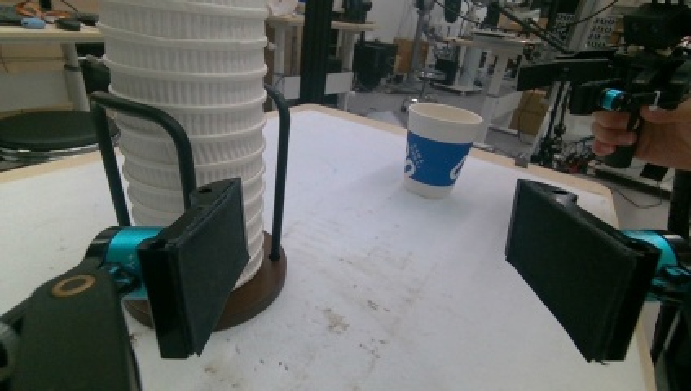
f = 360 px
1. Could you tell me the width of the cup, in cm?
6.4 cm
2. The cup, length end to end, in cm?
11.0 cm
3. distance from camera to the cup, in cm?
35.4 cm
